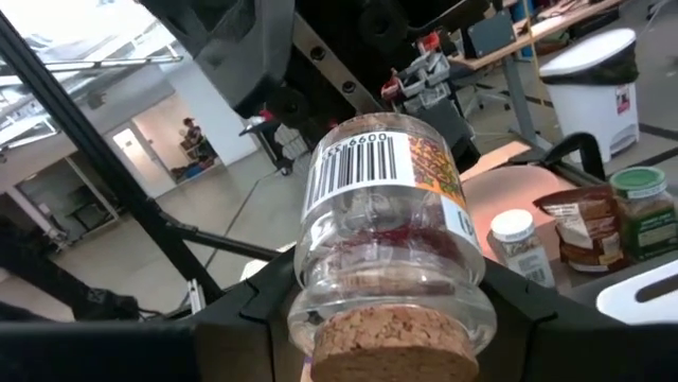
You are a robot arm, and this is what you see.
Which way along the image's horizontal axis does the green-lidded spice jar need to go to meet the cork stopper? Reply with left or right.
left
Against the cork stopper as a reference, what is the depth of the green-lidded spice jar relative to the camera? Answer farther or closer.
farther
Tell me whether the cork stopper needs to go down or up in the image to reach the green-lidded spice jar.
up
